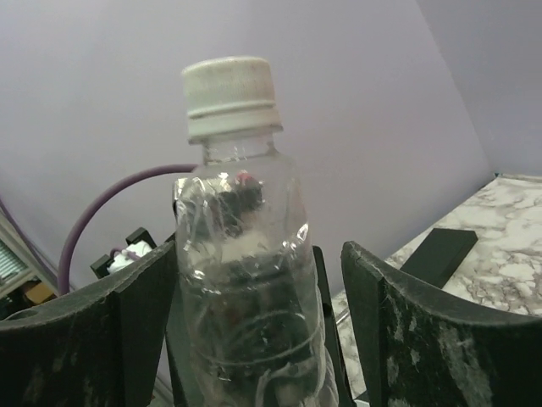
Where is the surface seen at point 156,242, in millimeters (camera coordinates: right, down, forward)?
(-258, 79, 729)

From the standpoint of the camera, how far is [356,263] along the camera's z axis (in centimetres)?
12.4

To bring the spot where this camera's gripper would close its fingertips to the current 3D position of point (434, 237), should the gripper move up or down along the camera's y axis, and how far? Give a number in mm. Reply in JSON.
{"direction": "down", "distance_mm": 54}

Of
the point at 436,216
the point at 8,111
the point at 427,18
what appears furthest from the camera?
the point at 436,216

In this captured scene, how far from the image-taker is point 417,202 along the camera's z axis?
2.884 feet

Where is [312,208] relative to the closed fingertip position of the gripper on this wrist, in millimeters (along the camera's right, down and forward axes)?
(100, -14, 670)

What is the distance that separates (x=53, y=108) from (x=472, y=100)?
0.957 metres

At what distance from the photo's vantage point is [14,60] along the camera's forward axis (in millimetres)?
620

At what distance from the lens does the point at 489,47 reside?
70.2 centimetres

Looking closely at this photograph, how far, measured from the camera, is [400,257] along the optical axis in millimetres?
808

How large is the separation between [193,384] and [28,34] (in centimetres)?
74.6

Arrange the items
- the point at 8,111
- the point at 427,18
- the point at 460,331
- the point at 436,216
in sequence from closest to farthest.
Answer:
the point at 460,331 → the point at 8,111 → the point at 427,18 → the point at 436,216

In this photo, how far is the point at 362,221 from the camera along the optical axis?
0.856m

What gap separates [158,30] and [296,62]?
11.73 inches

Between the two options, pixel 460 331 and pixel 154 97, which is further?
pixel 154 97

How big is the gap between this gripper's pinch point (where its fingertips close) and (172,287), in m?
0.041

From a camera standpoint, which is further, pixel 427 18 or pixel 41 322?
pixel 427 18

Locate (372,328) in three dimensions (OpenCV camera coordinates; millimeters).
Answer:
(32, 39, 106)

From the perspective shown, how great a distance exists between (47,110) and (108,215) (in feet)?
0.776

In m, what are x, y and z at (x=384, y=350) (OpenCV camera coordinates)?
(0.032, 0.041, 0.094)

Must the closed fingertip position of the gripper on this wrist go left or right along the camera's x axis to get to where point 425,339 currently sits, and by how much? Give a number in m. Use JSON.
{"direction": "right", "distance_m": 0.037}

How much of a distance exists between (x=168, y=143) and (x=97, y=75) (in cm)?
18.5

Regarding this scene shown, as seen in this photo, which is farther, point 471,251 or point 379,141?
point 379,141

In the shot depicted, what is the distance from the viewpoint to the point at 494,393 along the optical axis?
2.06 inches

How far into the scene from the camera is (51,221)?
694 millimetres

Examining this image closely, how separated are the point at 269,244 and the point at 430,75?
87.2 cm

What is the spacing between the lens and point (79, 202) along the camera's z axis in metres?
0.698
